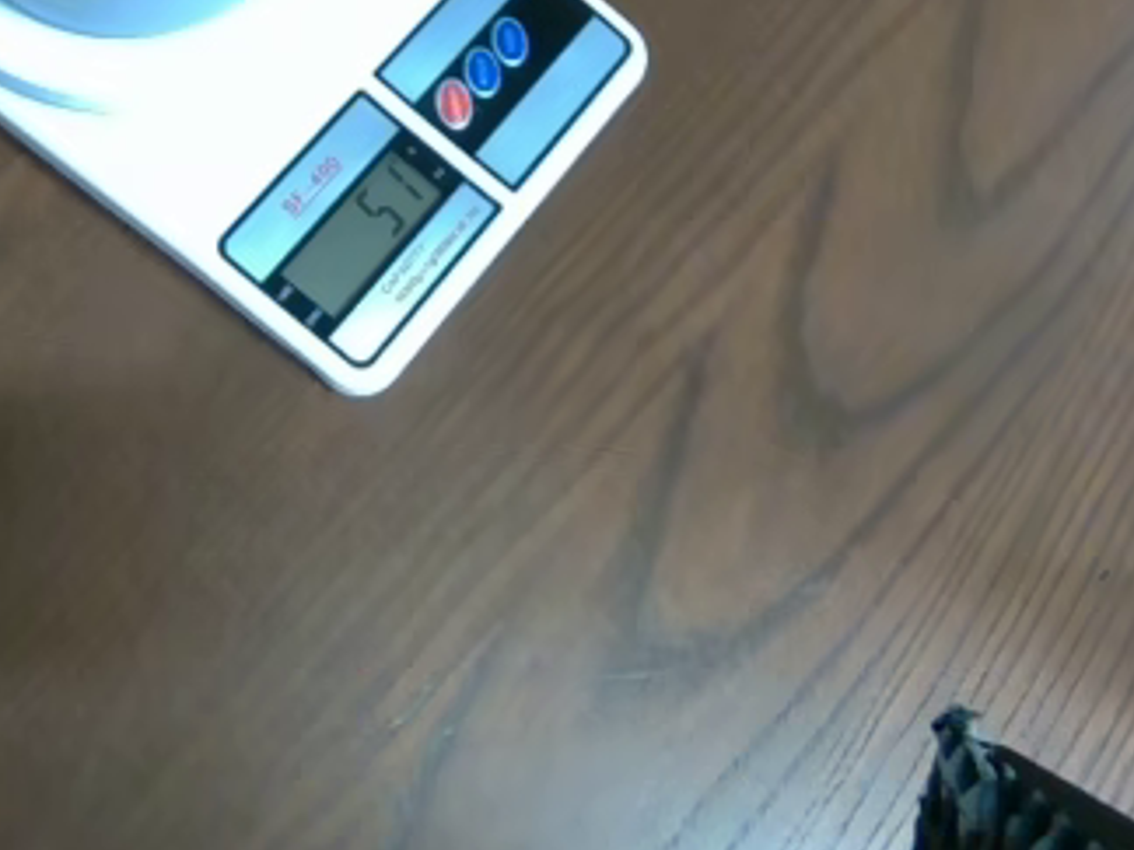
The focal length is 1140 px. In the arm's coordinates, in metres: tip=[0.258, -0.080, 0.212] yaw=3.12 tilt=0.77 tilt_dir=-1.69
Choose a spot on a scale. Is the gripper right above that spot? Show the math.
Scale: pixel (330, 138)
Going straight down, the gripper lands at: (337, 778)
Error right in the picture ≈ -0.008 m
Error up in the picture ≈ 0.180 m
Picture right, in the arm's axes = (cos(yaw), sin(yaw)) = (cos(3.12), sin(3.12)) = (-1.000, 0.022)
Picture up, in the arm's axes = (-sin(yaw), cos(yaw)) = (-0.022, -1.000)
Move = error right * picture right + error up * picture up = -0.008 * (-1.000, 0.022) + 0.180 * (-0.022, -1.000) = (0.004, -0.180) m
Target = tip + move = (0.258, -0.080) + (0.004, -0.180) = (0.262, -0.260) m
Length of the move = sqrt(0.004^2 + (-0.180)^2) = 0.180 m
Lined up (within 0.02 m)? 0.180 >= 0.02, so no
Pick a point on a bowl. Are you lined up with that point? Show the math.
Bowl: pixel (145, 5)
Going straight down, the gripper lands at: (337, 778)
Error right in the picture ≈ -0.056 m
Error up in the picture ≈ 0.188 m
Picture right, in the arm's axes = (cos(yaw), sin(yaw)) = (cos(3.12), sin(3.12)) = (-1.000, 0.022)
Picture up, in the arm's axes = (-sin(yaw), cos(yaw)) = (-0.022, -1.000)
Move = error right * picture right + error up * picture up = -0.056 * (-1.000, 0.022) + 0.188 * (-0.022, -1.000) = (0.052, -0.189) m
Target = tip + move = (0.258, -0.080) + (0.052, -0.189) = (0.310, -0.269) m
Length of the move = sqrt(0.052^2 + (-0.189)^2) = 0.196 m
Lined up (within 0.02 m)? 0.196 >= 0.02, so no
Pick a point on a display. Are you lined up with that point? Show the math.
Display: pixel (379, 215)
Going straight down, the gripper lands at: (337, 778)
Error right in the picture ≈ 0.008 m
Error up in the picture ≈ 0.157 m
Picture right, in the arm's axes = (cos(yaw), sin(yaw)) = (cos(3.12), sin(3.12)) = (-1.000, 0.022)
Picture up, in the arm's axes = (-sin(yaw), cos(yaw)) = (-0.022, -1.000)
Move = error right * picture right + error up * picture up = 0.008 * (-1.000, 0.022) + 0.157 * (-0.022, -1.000) = (-0.011, -0.157) m
Target = tip + move = (0.258, -0.080) + (-0.011, -0.157) = (0.247, -0.237) m
Length of the move = sqrt((-0.011)^2 + (-0.157)^2) = 0.157 m
Lined up (within 0.02 m)? 0.157 >= 0.02, so no
